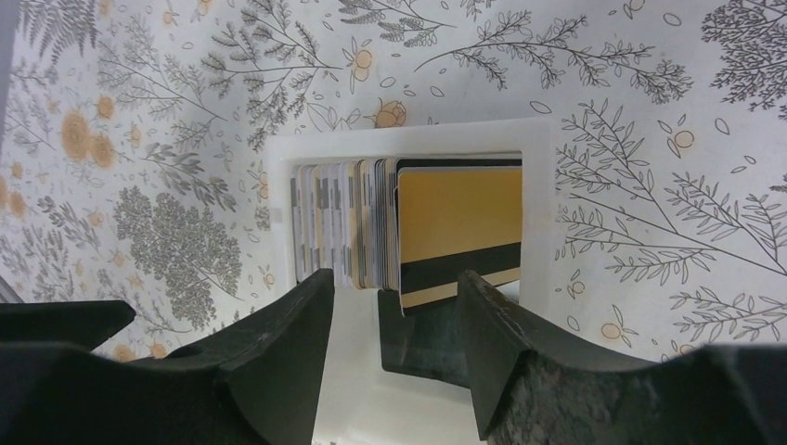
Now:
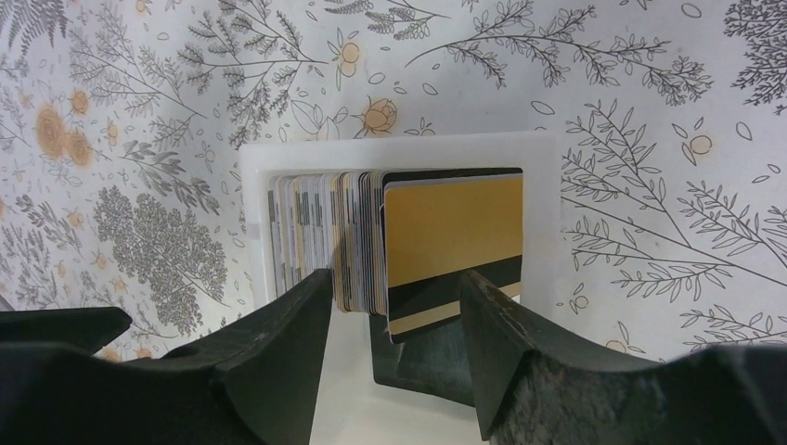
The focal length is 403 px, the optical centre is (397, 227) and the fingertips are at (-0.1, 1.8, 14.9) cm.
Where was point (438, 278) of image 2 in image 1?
[447, 257]
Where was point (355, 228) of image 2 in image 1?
[371, 210]
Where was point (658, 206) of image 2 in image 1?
[647, 196]
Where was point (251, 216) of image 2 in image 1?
[273, 202]
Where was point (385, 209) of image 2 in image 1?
[399, 191]
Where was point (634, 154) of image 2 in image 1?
[624, 148]
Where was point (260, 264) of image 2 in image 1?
[281, 246]
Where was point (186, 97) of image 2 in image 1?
[207, 102]
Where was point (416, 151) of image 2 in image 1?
[427, 138]
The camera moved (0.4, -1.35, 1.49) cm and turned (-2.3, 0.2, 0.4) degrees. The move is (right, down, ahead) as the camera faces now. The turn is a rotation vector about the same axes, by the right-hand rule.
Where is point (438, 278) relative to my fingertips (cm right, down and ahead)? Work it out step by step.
Same point in image 1: (447, 257)
Lens distortion: small
With the camera's turn undone = (447, 257) rotated by (2.3, -0.2, -0.4) degrees = (446, 240)
Shift in y = 240 - 278 = -38 px
Pixels from centre = 240 - 227 = 13 px
Depth = (focal length × move down - pixels from centre × move ahead) / shift = (403 × (-1.35) - 13 × 1.49) / (-38) = (-544.05 - 19.37) / (-38) = -563.42 / (-38) = 14.8 cm
Right of the camera = (x - centre x) × depth / focal length = (438 - 397) × 14.8 / 403 = 1.5 cm
Down from the camera = (y - centre y) × depth / focal length = (278 - 227) × 14.8 / 403 = 1.9 cm
Offset = (right, down, depth) - fingertips = (1.5, 1.9, 14.8) - (-0.1, 1.8, 14.9) = (1.6, 0.1, -0.1) cm
Between the fingers? yes
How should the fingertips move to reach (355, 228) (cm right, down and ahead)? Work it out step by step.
Same point in image 1: (371, 210)
Lens distortion: small
With the camera's turn undone = (371, 210) rotated by (2.3, -0.2, -0.4) degrees = (369, 194)
Shift in y = 194 - 228 = -34 px
Pixels from centre = 194 - 227 = -33 px
Depth = (focal length × move down - pixels from centre × move ahead) / shift = (403 × (-1.35) - (-33) × 1.49) / (-34) = (-544.05 - (-49.17)) / (-34) = -494.88 / (-34) = 14.6 cm
Right of the camera = (x - centre x) × depth / focal length = (355 - 397) × 14.6 / 403 = -1.5 cm
Down from the camera = (y - centre y) × depth / focal length = (228 - 227) × 14.6 / 403 = 0.0 cm
Offset = (right, down, depth) - fingertips = (-1.5, 0.0, 14.6) - (-0.1, 1.8, 14.9) = (-1.4, -1.8, -0.3) cm
Between the fingers? maybe
